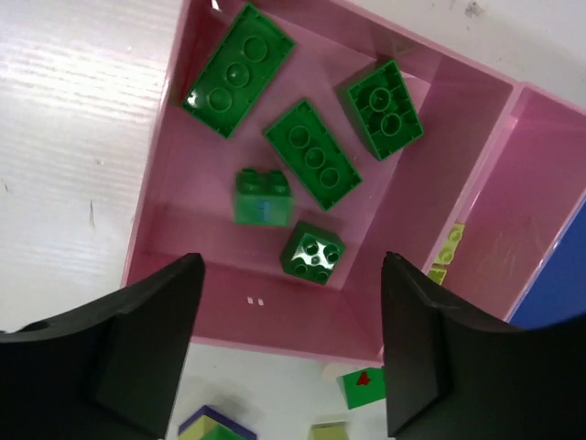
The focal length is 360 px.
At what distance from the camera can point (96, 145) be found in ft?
0.674

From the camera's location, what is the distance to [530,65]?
0.238 m

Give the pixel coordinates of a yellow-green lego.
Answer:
[445,253]

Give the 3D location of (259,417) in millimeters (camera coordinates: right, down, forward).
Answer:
(-29, 169, 311)

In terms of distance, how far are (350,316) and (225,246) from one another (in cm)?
9.7

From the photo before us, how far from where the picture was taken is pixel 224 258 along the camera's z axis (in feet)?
0.807

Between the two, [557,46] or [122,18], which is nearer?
[122,18]

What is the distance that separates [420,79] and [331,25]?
0.076 m

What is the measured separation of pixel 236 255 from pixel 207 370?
10.4 cm

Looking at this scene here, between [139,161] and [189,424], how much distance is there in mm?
214

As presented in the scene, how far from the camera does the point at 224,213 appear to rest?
23.4 centimetres

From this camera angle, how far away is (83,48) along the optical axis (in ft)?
0.613

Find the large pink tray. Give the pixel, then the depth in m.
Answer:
[276,320], 0.214 m

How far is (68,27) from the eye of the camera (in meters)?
0.182

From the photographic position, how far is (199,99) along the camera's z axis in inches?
7.61

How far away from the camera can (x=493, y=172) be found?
25.9cm

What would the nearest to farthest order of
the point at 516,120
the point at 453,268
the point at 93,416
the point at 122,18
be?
the point at 93,416 < the point at 122,18 < the point at 516,120 < the point at 453,268

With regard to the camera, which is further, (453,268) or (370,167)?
(453,268)

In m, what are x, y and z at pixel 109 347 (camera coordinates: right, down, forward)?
(-0.039, 0.026, 0.076)
